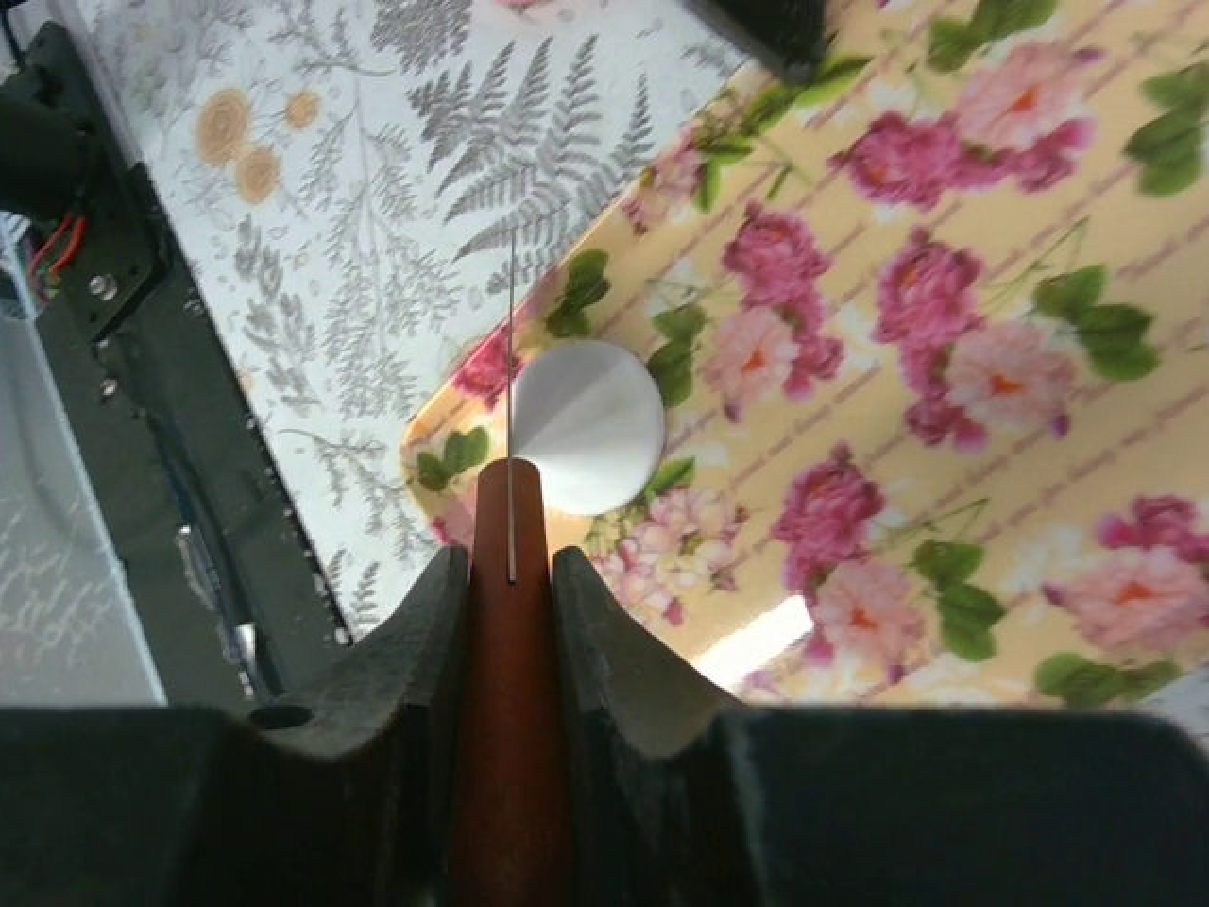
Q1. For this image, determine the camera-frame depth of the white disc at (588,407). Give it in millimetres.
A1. About 285 millimetres

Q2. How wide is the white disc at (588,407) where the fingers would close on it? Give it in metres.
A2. About 0.055 metres

